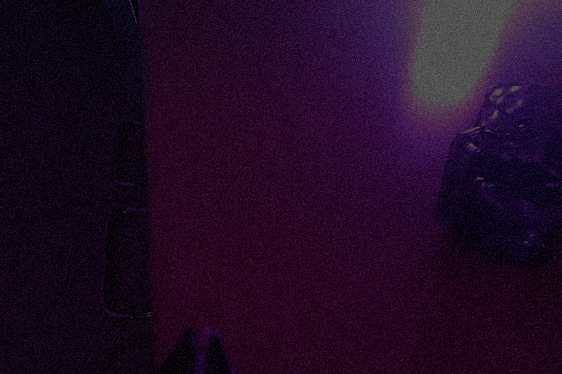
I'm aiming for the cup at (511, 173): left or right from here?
Going by the photo, right.
